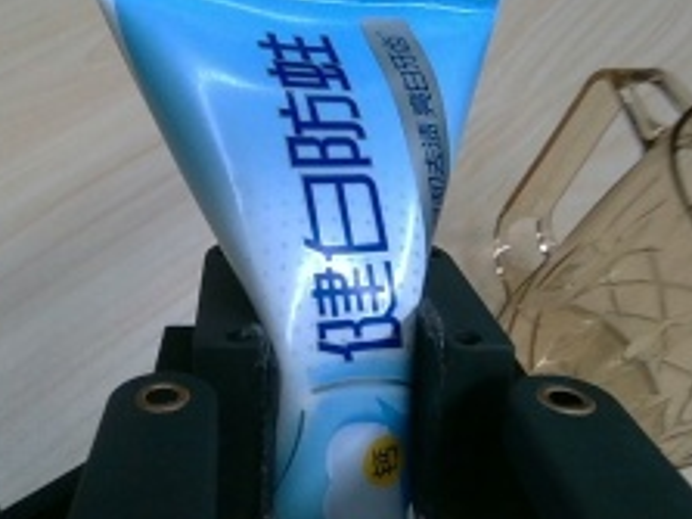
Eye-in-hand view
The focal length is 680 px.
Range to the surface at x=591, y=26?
0.374 metres
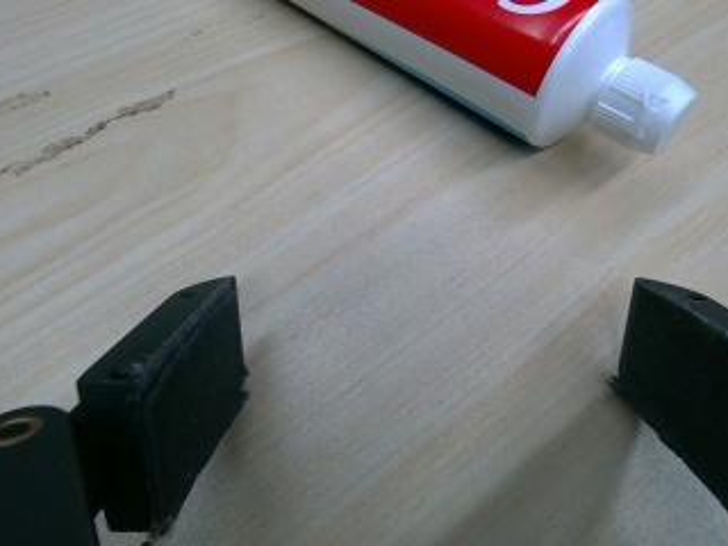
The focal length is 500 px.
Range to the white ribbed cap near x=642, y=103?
0.104 metres
